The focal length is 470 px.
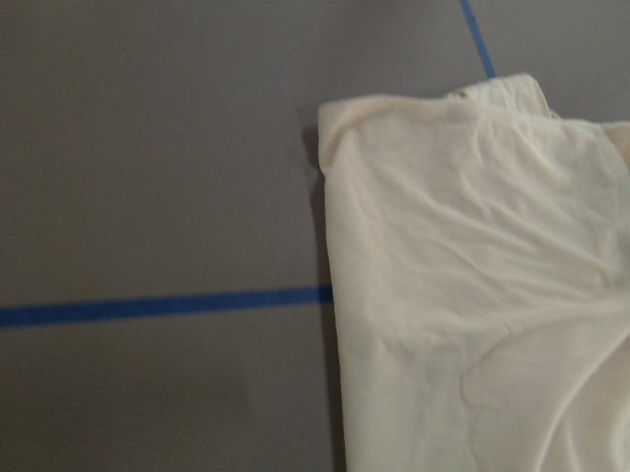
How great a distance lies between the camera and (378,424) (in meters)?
0.226

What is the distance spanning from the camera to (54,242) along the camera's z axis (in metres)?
0.208

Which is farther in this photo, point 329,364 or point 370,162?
point 370,162

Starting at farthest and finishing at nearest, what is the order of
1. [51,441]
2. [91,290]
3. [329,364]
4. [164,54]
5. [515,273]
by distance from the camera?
[515,273]
[164,54]
[329,364]
[91,290]
[51,441]

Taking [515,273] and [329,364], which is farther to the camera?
[515,273]

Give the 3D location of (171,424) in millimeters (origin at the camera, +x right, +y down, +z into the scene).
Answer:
(-61, 80, 199)

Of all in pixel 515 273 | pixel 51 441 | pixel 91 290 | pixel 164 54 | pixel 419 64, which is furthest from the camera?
pixel 419 64

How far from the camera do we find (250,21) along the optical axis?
0.291m

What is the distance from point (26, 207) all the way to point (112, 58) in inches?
3.59

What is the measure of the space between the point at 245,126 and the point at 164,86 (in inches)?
1.85

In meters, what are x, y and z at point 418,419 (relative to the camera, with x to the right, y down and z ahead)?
(0.052, 0.092, 0.236)

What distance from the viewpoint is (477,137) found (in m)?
0.318

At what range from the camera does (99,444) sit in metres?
0.188

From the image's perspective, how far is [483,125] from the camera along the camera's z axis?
32.1 cm

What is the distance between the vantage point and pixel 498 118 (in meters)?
0.331

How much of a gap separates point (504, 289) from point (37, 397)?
0.812 ft

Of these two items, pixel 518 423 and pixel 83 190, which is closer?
pixel 83 190

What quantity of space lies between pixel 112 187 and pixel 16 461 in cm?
12.0

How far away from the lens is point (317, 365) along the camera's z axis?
230 mm

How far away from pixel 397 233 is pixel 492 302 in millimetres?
70

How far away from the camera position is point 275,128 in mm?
271

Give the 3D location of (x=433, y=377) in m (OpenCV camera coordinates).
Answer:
(0.062, 0.074, 0.245)

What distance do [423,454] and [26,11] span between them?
0.302 meters
